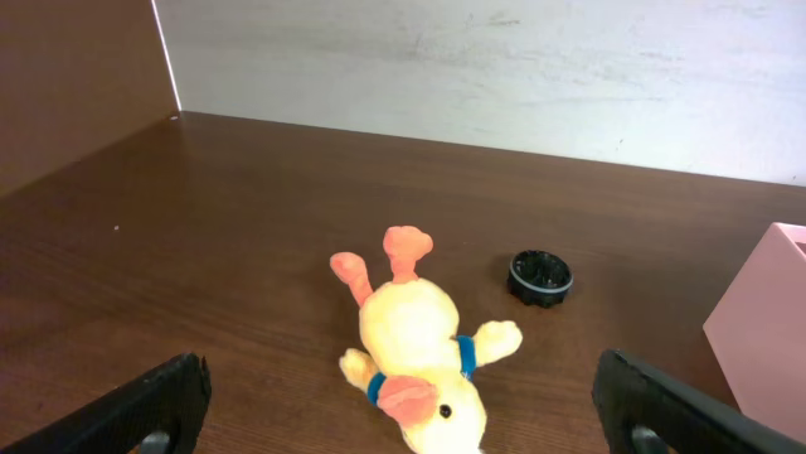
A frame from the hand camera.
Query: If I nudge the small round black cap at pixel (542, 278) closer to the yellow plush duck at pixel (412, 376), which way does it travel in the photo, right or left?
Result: left
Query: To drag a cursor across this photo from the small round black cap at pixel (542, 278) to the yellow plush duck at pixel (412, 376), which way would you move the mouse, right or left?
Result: left
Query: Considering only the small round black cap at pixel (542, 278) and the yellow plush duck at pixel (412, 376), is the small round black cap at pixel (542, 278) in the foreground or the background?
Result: the background
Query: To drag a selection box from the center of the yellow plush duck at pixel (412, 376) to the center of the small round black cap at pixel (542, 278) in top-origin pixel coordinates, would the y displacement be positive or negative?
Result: negative
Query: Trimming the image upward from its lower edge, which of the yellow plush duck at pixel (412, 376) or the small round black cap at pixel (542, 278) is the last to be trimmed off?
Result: the small round black cap
